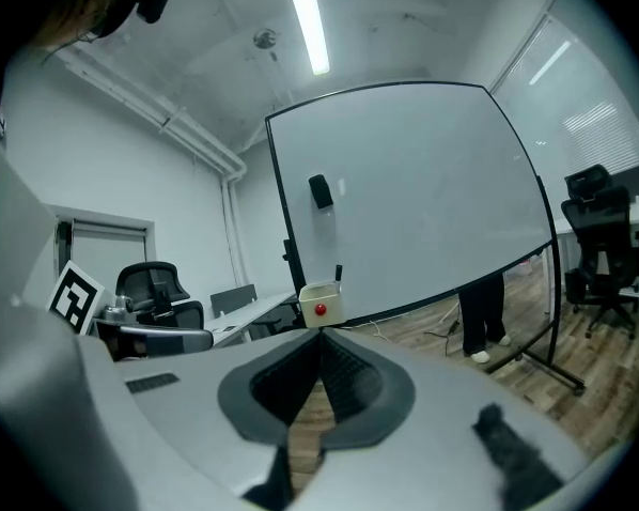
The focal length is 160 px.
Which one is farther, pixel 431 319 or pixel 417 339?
pixel 431 319

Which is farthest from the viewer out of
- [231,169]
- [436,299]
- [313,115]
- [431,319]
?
[231,169]

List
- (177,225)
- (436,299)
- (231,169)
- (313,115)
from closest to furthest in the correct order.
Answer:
(436,299), (313,115), (177,225), (231,169)

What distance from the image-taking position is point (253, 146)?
2.46m

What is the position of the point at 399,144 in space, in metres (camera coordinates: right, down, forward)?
(0.286, -0.395, 0.472)

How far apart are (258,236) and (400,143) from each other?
91.60 inches

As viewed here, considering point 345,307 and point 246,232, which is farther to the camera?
point 246,232

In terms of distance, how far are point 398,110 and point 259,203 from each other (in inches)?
92.90

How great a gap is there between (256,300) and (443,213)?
2.32 meters

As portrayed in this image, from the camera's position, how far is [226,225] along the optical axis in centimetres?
222.8

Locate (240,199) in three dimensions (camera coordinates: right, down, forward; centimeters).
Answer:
(-133.7, -94.6, 249.5)

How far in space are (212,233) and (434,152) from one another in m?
2.36

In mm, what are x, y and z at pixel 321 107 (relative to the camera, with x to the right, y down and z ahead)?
(6, -610, 520)

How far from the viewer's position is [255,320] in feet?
4.20

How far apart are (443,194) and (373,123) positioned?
367 mm

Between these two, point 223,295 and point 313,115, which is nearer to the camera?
point 313,115

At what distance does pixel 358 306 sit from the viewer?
1.643 ft

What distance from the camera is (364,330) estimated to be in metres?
2.06

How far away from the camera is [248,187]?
2.47 metres

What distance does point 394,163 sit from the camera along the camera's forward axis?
0.48 meters

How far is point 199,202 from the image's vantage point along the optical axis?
5.735ft

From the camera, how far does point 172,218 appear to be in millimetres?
1328

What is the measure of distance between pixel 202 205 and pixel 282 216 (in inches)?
44.58
